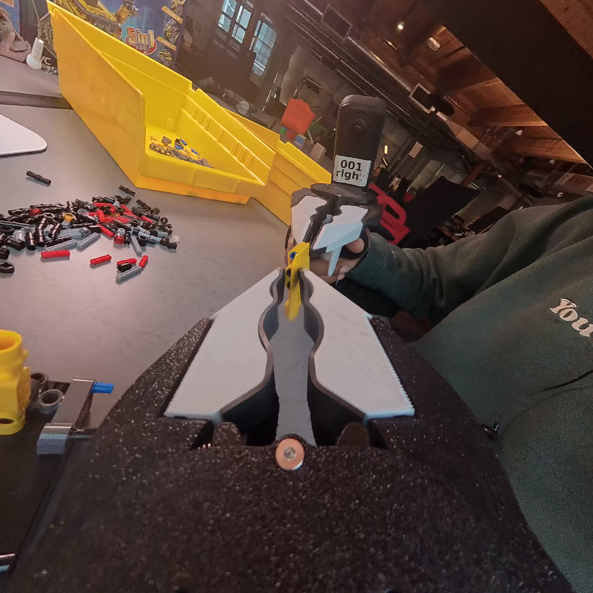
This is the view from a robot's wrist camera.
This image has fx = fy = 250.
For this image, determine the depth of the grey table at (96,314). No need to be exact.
17 centimeters
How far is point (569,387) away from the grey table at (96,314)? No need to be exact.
36 centimeters
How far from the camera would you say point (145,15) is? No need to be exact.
46 centimeters
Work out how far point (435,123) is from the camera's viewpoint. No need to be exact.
488 centimeters
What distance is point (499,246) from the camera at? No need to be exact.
35 centimeters
